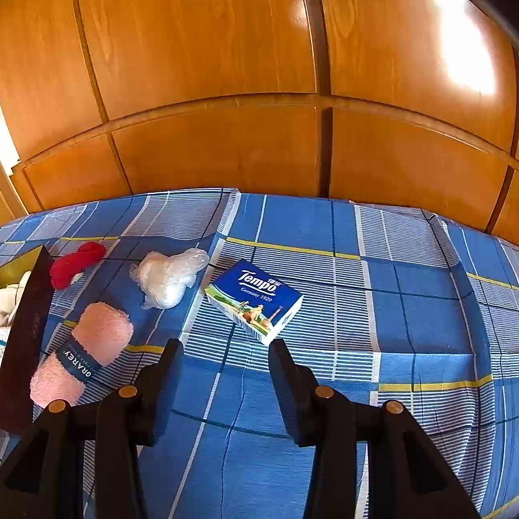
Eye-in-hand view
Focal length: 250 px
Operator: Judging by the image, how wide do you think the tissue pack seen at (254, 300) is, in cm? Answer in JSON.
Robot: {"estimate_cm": 5.2}
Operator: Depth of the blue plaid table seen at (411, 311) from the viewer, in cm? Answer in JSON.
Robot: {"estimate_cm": 20.0}
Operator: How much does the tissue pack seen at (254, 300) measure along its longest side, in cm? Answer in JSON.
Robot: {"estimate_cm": 7.4}
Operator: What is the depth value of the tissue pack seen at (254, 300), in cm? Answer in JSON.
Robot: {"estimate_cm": 20.3}
